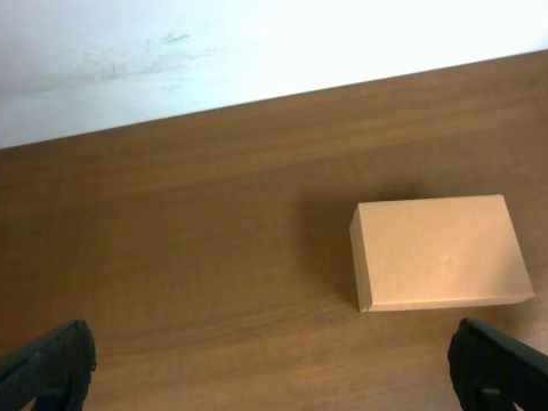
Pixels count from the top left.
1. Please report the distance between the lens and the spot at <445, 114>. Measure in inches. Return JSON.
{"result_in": 26.6}
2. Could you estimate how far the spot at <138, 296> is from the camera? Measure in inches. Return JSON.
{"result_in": 22.5}
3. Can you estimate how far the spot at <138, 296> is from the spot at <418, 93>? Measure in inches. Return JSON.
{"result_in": 24.1}
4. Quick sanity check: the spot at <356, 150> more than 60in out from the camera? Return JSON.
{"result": false}
